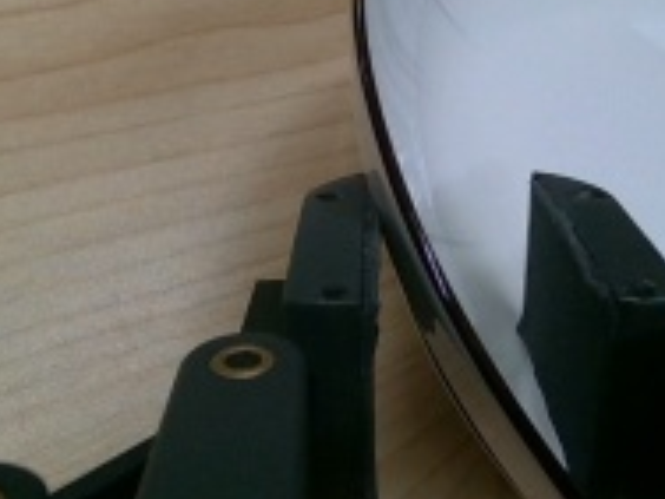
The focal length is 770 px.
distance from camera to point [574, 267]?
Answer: 8 centimetres
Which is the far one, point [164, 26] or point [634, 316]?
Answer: point [164, 26]
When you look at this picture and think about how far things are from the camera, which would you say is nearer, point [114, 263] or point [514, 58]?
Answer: point [114, 263]
